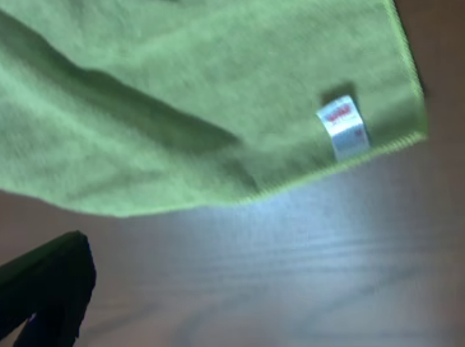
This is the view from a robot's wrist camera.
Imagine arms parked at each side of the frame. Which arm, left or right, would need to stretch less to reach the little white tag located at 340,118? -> right
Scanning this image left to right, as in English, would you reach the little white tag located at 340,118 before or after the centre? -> after
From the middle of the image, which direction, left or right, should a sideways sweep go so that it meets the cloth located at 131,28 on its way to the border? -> left
